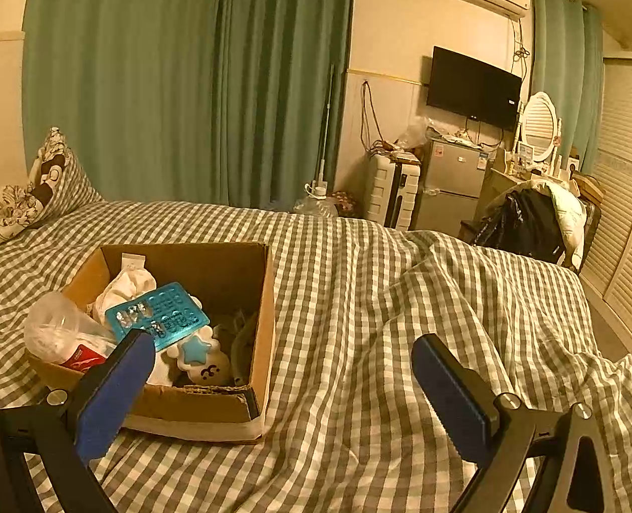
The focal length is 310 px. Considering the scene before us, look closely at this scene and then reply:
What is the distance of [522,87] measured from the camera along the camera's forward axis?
1.668 m

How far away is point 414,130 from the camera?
6.283 feet

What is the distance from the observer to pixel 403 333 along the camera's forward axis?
1.136 feet

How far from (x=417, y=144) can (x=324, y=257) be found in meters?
1.685

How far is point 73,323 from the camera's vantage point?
19.8cm

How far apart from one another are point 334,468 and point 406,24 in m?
2.353

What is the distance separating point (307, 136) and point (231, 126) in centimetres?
56.7

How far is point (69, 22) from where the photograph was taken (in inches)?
21.64

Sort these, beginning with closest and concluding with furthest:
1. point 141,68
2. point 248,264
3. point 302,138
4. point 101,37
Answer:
1. point 248,264
2. point 101,37
3. point 141,68
4. point 302,138

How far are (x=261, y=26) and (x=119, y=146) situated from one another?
56.65 inches

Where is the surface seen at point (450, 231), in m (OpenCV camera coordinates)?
(0.871, -0.154, 1.858)

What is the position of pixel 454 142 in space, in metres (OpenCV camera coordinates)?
(0.869, -0.684, 1.679)

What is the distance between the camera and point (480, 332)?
1.049 ft

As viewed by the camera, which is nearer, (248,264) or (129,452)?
(129,452)

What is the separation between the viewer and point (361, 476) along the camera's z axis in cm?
19.1

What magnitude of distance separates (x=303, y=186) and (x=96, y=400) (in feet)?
7.524

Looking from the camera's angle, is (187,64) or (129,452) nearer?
(129,452)

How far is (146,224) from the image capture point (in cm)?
54.3

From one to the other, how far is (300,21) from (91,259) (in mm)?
2165

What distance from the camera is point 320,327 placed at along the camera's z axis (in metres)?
0.381

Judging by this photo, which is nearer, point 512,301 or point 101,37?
point 512,301

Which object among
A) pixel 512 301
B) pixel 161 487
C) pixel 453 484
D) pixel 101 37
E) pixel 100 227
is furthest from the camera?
pixel 101 37

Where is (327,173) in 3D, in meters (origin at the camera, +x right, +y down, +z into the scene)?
(0.086, -0.604, 2.199)
